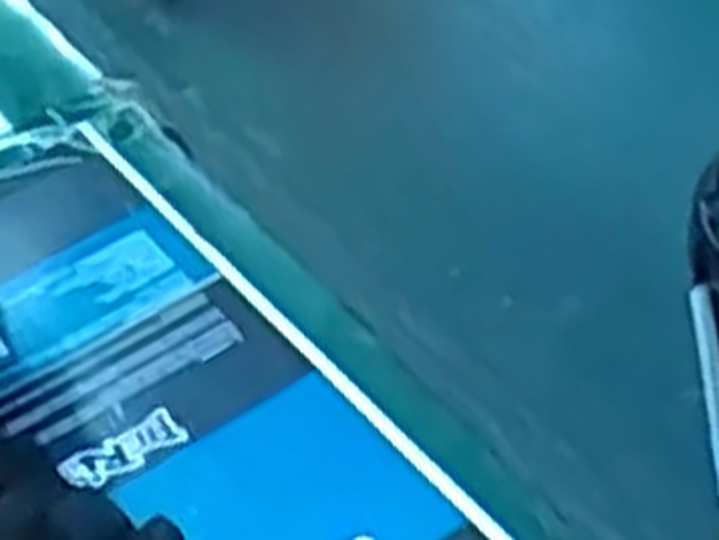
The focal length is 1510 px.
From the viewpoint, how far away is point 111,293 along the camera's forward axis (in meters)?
0.573

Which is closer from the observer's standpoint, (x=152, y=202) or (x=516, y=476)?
(x=516, y=476)

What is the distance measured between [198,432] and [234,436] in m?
0.016

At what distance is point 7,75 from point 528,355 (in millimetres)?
348

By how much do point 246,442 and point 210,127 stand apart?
20.8 centimetres

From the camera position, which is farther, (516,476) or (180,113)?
(180,113)

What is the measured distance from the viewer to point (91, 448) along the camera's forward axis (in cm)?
51.8

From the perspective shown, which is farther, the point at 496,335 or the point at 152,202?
the point at 152,202

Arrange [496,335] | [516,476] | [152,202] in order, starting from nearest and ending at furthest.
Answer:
[516,476] → [496,335] → [152,202]

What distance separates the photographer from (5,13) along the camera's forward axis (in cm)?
72.9

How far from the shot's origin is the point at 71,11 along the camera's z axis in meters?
0.831

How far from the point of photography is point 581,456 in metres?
0.495

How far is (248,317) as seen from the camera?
547 mm

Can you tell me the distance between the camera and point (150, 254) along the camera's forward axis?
59.0cm

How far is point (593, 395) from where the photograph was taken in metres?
0.509

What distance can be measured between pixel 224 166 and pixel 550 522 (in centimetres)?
26.8

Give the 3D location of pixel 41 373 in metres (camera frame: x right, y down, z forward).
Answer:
(-0.113, 0.037, 0.552)

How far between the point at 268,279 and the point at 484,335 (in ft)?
0.273

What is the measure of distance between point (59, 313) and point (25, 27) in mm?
210

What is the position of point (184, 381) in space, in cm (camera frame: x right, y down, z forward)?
(-6.1, 3.9, 53.6)

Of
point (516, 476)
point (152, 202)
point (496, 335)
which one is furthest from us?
point (152, 202)

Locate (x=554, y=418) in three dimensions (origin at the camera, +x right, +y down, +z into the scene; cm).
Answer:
(6.6, 5.0, 50.8)

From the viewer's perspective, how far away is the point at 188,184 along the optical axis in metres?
0.624
